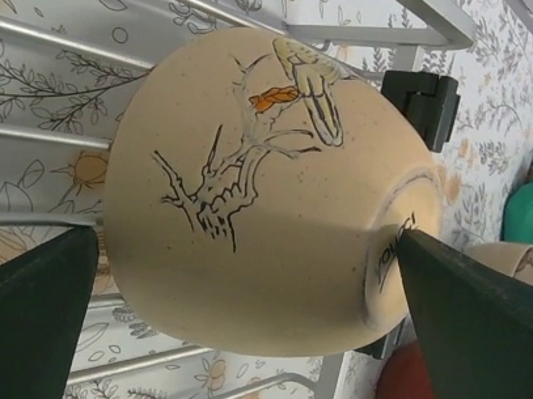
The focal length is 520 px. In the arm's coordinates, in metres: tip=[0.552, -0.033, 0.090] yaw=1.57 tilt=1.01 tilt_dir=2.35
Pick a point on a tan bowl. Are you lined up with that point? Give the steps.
Tan bowl: at (267, 178)
Spot straight below the gripper: (245, 238)
Error right in the image ≈ -0.007 m (measured in the arm's xy plane; from this camera angle, the point appears right of the landing spot)
Error up in the image ≈ 0.021 m
Image right, in the arm's axes = (cos(yaw), sin(yaw)) = (cos(1.57), sin(1.57)) = (0.001, 1.000)
Image up, in the arm's axes = (-sin(yaw), cos(yaw)) = (-1.000, 0.001)
Move = error right · image right + error up · image up = -0.007 · (0.001, 1.000) + 0.021 · (-1.000, 0.001) = (-0.021, -0.007) m
New position = tip + move = (0.552, -0.033) + (-0.021, -0.007) = (0.531, -0.040) m
Length of the move = √((-0.021)² + (-0.007)²) = 0.022 m
Lined up (within 0.02 m)? 0.022 ≥ 0.02, so no
